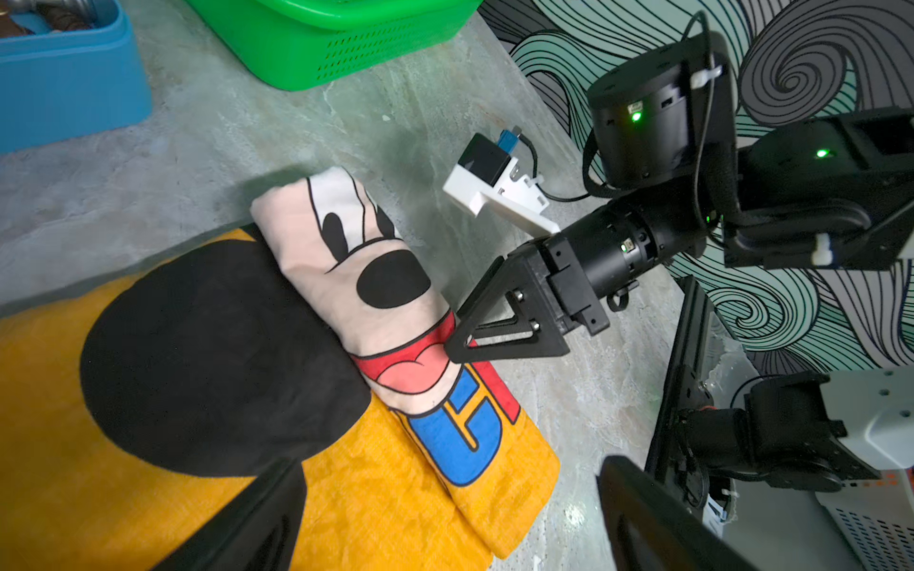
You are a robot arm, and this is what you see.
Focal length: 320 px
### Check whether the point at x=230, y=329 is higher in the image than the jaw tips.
yes

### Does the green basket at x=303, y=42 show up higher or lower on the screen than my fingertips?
higher

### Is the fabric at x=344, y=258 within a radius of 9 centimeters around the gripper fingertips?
no

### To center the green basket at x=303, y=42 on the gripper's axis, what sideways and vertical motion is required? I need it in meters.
0.114 meters to the left; 0.134 meters up

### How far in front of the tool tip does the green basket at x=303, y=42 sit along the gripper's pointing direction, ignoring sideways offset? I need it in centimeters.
roughly 23.5 centimeters

